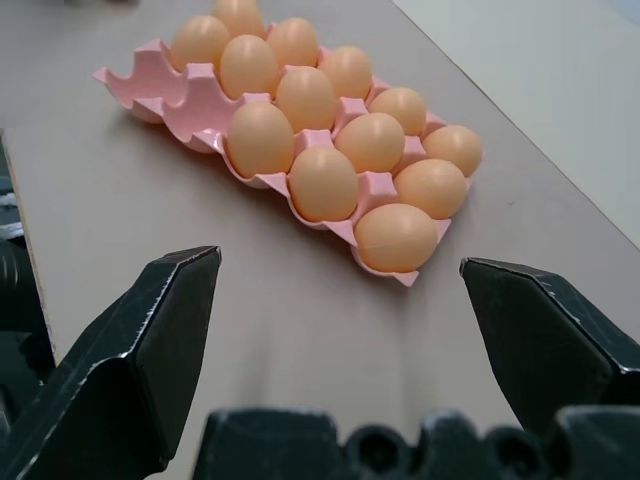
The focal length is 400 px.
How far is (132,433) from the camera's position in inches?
2.38

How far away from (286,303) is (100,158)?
0.14 meters

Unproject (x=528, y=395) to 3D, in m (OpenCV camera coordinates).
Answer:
(0.040, 0.030, 0.074)

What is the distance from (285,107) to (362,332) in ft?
0.47

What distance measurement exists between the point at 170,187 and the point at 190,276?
17.6cm

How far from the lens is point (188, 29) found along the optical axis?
0.854ft

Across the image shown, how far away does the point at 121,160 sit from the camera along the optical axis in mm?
241

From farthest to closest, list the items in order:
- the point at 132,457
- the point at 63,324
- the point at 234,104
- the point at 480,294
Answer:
the point at 234,104 → the point at 63,324 → the point at 480,294 → the point at 132,457

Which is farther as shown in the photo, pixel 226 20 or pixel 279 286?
pixel 226 20

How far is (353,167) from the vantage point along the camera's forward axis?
229mm

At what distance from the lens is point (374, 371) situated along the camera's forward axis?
19.7 cm

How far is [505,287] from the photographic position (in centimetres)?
8.2

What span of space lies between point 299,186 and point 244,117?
0.05 metres

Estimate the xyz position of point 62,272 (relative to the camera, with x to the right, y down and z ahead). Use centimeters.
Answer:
(-12.6, 1.7, 19.5)

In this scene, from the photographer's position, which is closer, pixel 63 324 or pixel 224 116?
pixel 63 324

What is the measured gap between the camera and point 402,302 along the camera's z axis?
224 mm

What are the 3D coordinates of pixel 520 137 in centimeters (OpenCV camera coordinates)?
(18.3, -9.1, 35.0)

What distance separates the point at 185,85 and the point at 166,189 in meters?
0.07

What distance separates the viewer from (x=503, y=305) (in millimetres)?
83

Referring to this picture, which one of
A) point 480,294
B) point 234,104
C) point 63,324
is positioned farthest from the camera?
point 234,104

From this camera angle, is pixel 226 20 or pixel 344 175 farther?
pixel 226 20

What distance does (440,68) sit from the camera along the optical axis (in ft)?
1.30

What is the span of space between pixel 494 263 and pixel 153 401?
0.245ft
